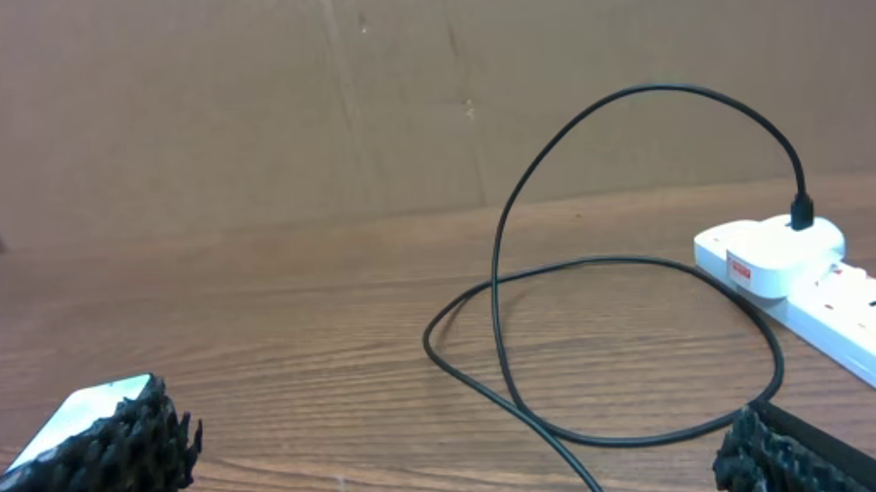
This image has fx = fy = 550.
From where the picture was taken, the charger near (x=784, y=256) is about 35.3 centimeters away.
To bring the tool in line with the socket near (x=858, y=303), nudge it right.
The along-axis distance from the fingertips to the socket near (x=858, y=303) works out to 21.7 centimeters.
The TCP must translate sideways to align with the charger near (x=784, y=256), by 20.1 centimeters right.
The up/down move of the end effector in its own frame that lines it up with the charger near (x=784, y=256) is 9.4 centimeters down.
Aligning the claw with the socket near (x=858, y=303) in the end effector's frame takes 23.9 centimeters right and 11.4 centimeters down.
